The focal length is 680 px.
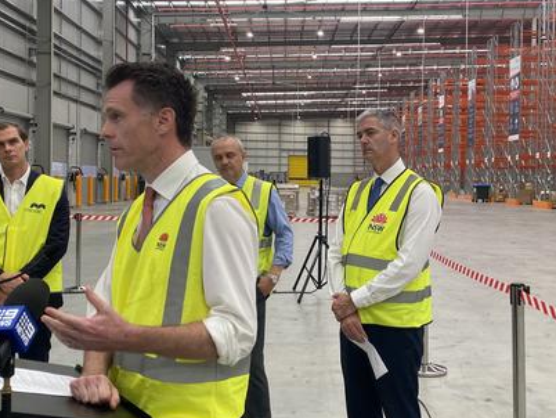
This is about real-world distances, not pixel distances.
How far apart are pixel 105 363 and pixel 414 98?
5151 cm

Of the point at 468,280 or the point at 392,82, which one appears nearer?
the point at 468,280

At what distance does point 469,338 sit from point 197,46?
106 feet

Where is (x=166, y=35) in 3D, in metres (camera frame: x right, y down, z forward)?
(-5.94, -9.27, 36.36)

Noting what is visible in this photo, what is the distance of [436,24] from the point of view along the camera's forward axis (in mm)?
33805

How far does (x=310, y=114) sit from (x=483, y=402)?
58.4 meters

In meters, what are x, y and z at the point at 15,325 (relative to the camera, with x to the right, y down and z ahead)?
(-0.51, 0.23, 1.33)

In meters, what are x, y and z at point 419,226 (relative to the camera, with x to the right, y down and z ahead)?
(0.61, 0.07, 2.96)

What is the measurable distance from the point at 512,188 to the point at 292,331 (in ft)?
91.9

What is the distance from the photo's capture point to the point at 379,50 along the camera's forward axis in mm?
39093

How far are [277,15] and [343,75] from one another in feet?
52.0

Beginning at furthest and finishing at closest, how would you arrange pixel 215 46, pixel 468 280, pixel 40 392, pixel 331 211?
pixel 215 46 → pixel 331 211 → pixel 468 280 → pixel 40 392

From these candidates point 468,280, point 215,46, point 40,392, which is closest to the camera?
point 40,392

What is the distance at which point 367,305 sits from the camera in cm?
293

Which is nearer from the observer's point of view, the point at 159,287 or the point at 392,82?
the point at 159,287

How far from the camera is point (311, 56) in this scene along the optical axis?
40258 millimetres

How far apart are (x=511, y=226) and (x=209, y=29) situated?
72.7 ft

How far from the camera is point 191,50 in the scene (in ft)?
121

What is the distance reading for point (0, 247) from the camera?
3723mm

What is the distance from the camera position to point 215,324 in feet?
5.23

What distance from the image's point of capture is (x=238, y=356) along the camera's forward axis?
163 cm

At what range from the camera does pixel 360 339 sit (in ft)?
9.71
